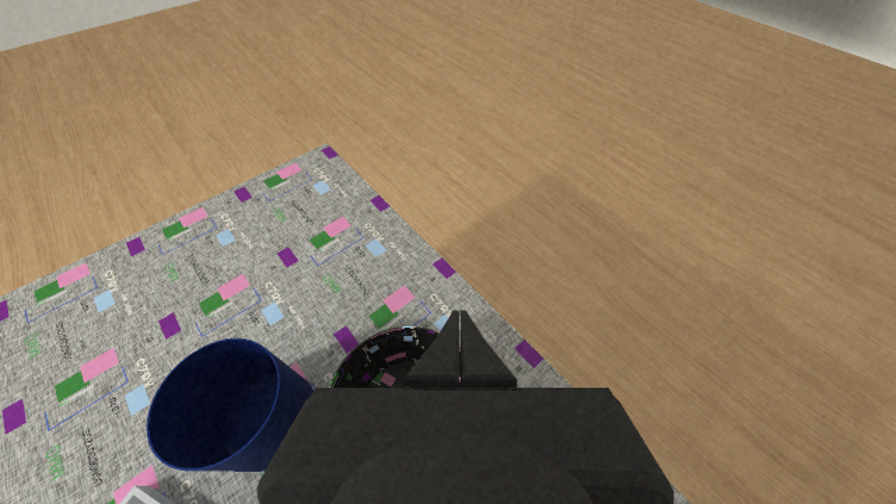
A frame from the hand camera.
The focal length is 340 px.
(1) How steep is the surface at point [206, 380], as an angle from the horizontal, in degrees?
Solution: 89°.
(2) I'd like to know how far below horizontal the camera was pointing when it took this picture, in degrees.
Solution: 56°.
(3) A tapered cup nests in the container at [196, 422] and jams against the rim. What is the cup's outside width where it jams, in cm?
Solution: 13.5 cm.
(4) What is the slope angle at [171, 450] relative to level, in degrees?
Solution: 89°.
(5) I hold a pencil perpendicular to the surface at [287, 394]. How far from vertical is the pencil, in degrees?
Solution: 89°.
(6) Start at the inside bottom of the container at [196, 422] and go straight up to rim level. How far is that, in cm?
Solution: 14.8 cm.
